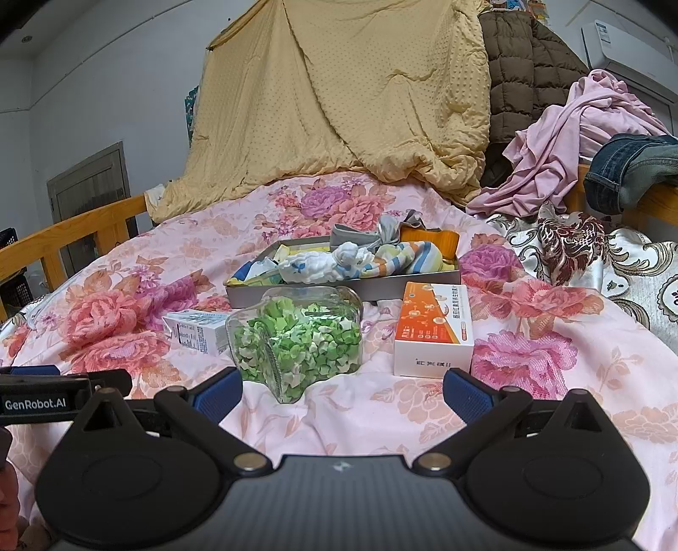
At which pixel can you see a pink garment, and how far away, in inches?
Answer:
(x=564, y=145), 18.0 inches
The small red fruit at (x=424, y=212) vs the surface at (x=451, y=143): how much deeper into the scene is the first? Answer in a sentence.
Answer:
I'd need a view that shows the small red fruit, and this one doesn't.
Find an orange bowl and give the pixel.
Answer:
The camera can't see the orange bowl from here.
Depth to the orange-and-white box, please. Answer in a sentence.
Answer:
The camera is 11.4 inches from the orange-and-white box.
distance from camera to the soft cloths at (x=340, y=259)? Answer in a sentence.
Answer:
The depth is 15.6 inches.
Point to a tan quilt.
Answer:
(x=340, y=98)
